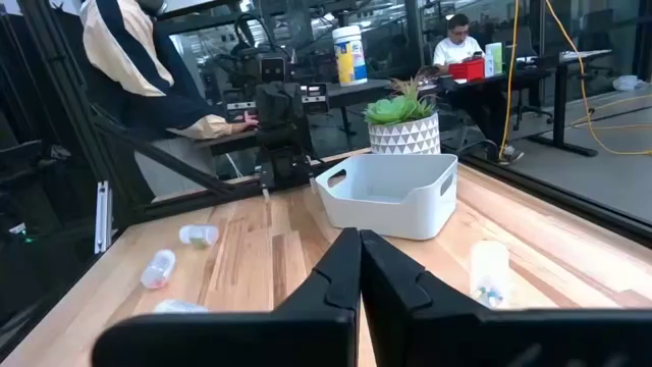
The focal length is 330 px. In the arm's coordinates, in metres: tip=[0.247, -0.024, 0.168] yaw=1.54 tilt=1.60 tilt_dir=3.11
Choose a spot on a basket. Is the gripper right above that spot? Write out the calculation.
Basket: pixel (374, 203)
Going straight down, the gripper lands: below the image
Error right in the image ≈ 0.023 m
Error up in the image ≈ 0.328 m
Image right, in the arm's axes = (cos(yaw), sin(yaw)) = (cos(1.54), sin(1.54)) = (0.031, 1.000)
Image up, in the arm's axes = (-sin(yaw), cos(yaw)) = (-1.000, 0.031)
Move = error right × image right + error up × image up = 0.023 × (0.031, 1.000) + 0.328 × (-1.000, 0.031) = (-0.327, 0.033) m
Target = tip + move = (0.247, -0.024) + (-0.327, 0.033) = (-0.080, 0.009) m
Distance to move = √((-0.327)² + 0.033²) = 0.329 m
Lined up (within 0.02 m)? 0.329 ≥ 0.02, so no
